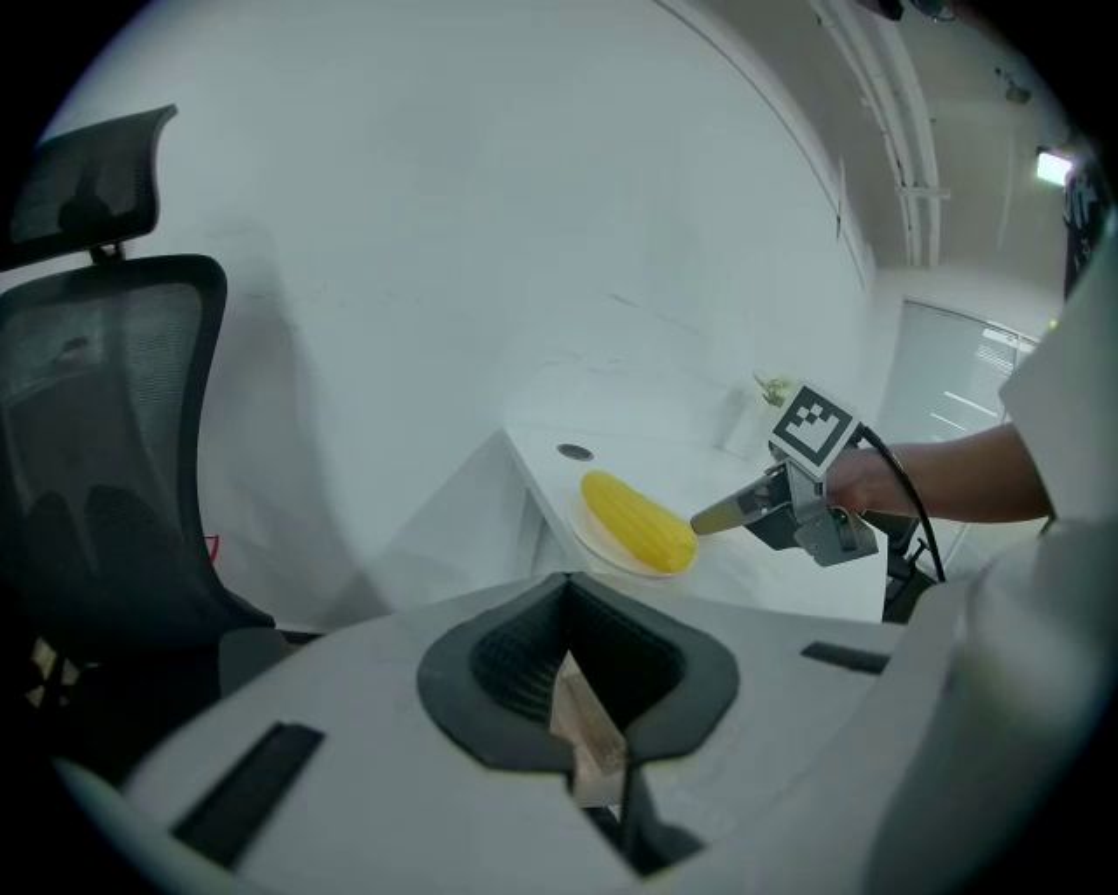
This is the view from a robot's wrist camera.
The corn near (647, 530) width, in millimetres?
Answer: 52
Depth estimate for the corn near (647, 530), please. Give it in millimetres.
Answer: 241
